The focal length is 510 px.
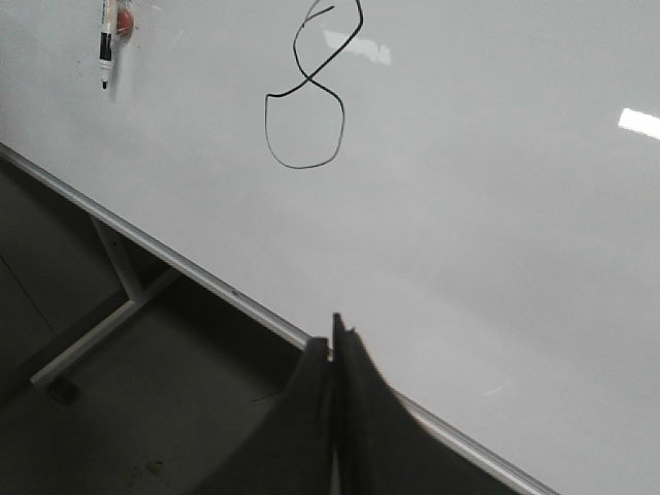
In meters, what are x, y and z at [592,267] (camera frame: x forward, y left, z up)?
(0.352, -0.183, -0.022)

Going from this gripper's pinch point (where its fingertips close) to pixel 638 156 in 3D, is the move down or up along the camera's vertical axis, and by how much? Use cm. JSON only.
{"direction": "up", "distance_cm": 8.3}

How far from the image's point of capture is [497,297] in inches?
15.41

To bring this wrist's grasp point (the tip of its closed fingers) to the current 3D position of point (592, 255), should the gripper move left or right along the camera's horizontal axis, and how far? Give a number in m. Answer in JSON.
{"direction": "right", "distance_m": 0.179}

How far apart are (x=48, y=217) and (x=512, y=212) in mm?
944

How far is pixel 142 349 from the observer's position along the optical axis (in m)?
1.30

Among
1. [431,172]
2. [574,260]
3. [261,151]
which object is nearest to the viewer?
[574,260]

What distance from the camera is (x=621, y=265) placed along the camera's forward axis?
1.123 ft

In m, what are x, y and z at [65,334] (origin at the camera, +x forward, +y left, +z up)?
(1.222, 0.623, -0.236)

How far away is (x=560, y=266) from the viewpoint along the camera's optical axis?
0.36 meters

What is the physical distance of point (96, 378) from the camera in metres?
1.24

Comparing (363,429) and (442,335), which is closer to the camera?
(363,429)

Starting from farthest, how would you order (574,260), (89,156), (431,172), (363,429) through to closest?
(89,156) > (431,172) > (574,260) > (363,429)

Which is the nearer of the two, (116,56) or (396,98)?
(396,98)

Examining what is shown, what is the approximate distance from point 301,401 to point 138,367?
1.30 metres

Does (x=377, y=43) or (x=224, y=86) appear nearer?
(x=377, y=43)

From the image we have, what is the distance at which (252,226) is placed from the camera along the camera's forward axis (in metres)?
0.52

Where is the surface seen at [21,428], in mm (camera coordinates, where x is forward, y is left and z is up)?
(1158, 691, -436)

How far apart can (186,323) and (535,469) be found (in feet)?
3.58

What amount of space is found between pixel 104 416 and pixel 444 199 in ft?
3.56

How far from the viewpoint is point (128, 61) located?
1.882ft

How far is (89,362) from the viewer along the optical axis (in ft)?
4.19

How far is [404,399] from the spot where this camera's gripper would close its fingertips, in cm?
36.2

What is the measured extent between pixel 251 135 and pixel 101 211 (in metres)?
0.26

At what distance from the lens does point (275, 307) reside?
20.37 inches

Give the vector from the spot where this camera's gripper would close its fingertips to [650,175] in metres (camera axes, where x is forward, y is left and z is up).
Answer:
(0.208, -0.202, 0.070)

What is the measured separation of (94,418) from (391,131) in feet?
3.56
